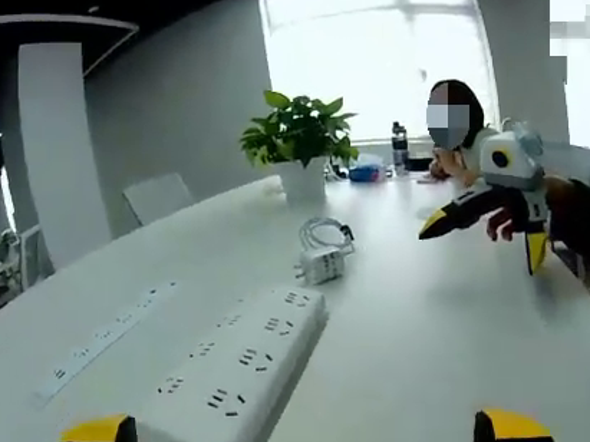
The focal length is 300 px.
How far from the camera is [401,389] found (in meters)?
0.184

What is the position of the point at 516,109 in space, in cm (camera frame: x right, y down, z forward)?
(157.7, -90.8, 168.9)

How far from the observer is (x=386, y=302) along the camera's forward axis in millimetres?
306

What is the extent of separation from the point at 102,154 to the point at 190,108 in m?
1.453

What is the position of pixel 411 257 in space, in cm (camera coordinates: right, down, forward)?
(16.6, 4.8, 41.0)

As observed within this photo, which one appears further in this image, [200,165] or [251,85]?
[200,165]

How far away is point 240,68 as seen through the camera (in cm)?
233.4

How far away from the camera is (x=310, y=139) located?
861mm

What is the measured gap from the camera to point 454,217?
0.351 m

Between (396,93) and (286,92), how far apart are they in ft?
2.814

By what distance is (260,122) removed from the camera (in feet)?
2.979

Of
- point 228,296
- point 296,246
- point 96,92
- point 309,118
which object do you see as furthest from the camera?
point 96,92

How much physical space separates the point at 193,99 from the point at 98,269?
7.702 ft

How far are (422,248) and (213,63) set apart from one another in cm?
261.4

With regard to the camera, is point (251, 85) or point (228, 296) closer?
point (228, 296)

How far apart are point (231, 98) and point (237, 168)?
2.077ft

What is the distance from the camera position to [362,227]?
0.576 meters

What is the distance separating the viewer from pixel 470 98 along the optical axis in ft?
2.857

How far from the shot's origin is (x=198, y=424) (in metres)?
0.147

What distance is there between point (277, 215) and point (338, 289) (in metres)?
0.447

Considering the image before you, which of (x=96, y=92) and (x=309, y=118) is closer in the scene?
(x=309, y=118)

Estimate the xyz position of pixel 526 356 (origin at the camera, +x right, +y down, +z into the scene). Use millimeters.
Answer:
(195, 102, 180)

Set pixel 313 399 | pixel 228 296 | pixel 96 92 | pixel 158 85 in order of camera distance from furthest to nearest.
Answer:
pixel 96 92 → pixel 158 85 → pixel 228 296 → pixel 313 399
